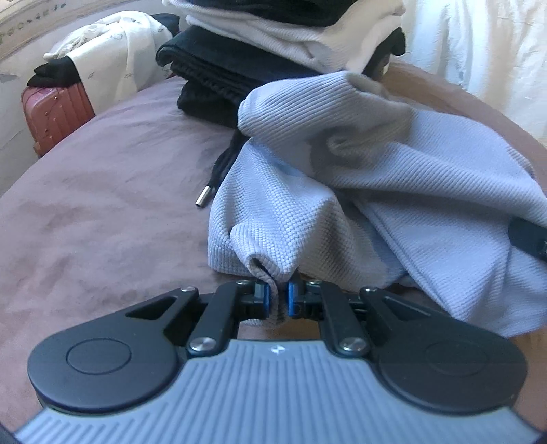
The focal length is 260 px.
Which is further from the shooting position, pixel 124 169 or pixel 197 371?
pixel 124 169

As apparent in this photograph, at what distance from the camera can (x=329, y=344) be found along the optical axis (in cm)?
6.7

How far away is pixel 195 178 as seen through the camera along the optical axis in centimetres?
23.3

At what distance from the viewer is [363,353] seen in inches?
2.40

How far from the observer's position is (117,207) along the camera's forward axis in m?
0.209

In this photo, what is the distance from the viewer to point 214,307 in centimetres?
8.5

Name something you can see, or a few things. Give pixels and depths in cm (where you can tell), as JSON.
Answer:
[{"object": "pale blue-grey waffle-knit garment", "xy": [393, 191]}, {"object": "red suitcase", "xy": [55, 116]}, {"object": "brown bed cover", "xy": [103, 191], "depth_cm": 21.9}]

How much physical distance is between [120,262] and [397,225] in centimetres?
21.3

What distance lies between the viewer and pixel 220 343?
6.5 centimetres

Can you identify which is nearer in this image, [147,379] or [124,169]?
[147,379]

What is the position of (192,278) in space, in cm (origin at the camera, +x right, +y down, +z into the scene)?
(-6.1, 4.3, 17.4)

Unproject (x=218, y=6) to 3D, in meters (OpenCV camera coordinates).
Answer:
(-0.066, -0.239, 0.205)

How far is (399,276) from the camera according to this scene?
0.536ft

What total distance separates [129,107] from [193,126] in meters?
0.144

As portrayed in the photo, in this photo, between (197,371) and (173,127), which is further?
(173,127)

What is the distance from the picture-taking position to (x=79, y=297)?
15.4 cm

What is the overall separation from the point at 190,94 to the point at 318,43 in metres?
0.172

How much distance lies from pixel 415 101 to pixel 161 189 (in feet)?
1.367
